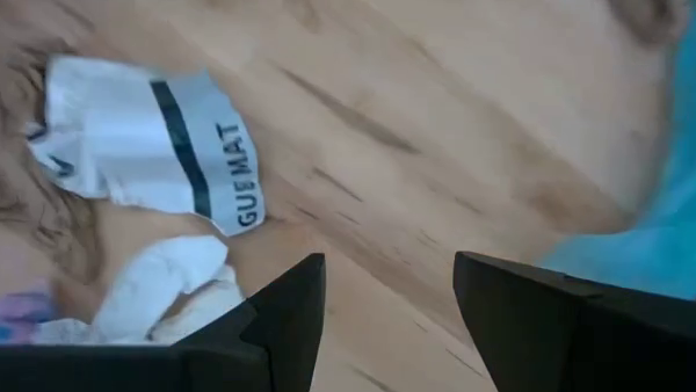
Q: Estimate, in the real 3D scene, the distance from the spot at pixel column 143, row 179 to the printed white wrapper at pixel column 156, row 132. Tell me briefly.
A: Roughly 2.8 centimeters in a straight line.
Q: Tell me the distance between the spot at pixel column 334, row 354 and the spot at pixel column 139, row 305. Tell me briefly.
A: 10.5 centimeters
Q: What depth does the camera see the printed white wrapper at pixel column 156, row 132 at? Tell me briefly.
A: Its depth is about 18.2 centimeters.
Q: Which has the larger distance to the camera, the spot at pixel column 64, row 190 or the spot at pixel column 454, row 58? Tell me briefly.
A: I'd go with the spot at pixel column 454, row 58.
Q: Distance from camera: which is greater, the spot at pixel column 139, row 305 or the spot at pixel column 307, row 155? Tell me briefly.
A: The spot at pixel column 307, row 155 is farther.
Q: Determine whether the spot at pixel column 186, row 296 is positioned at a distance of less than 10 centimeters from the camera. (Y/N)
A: N
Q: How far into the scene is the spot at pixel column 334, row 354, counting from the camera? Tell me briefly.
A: Its depth is about 21.0 centimeters.
